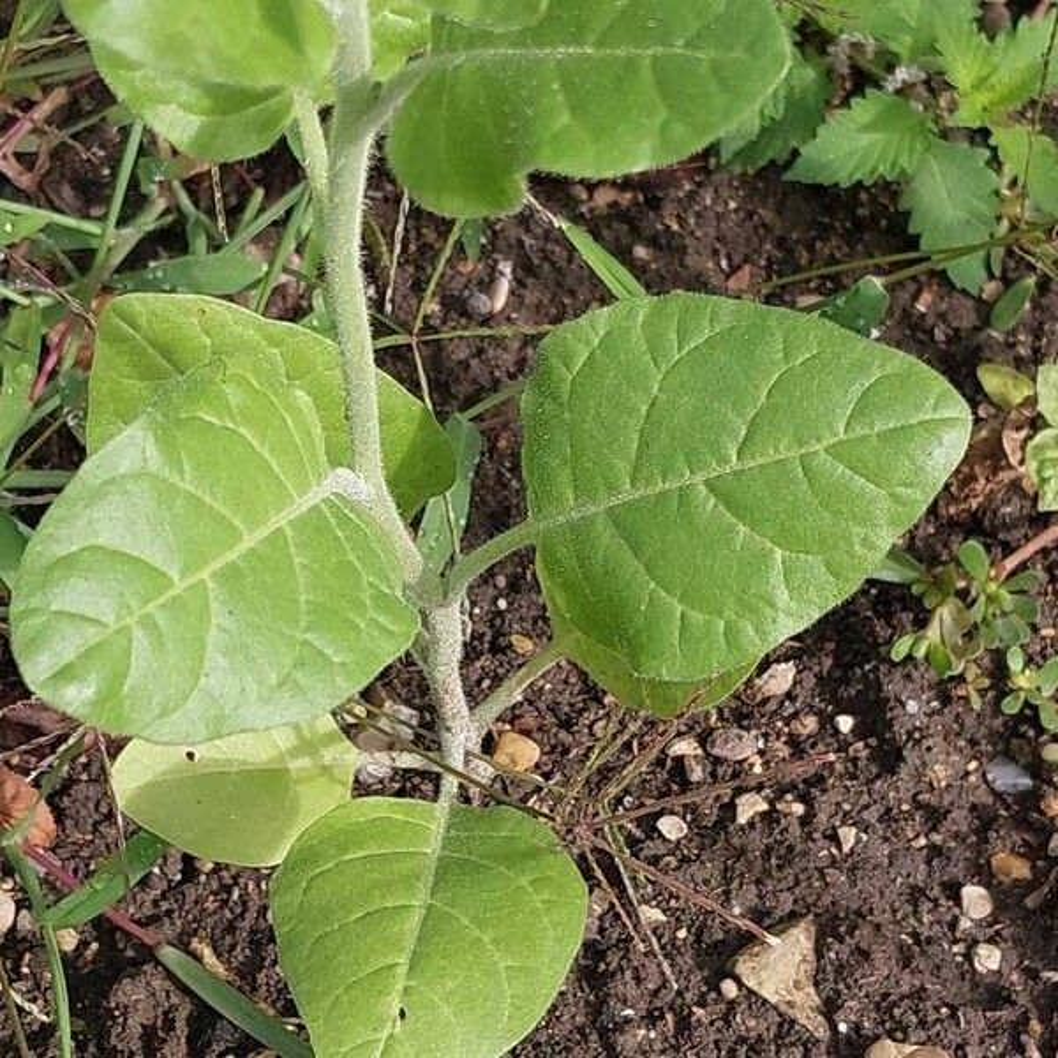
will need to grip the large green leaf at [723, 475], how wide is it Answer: About 6.9 centimeters
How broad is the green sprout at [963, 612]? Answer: About 3.7 centimeters
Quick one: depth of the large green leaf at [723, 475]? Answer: About 48.4 centimeters
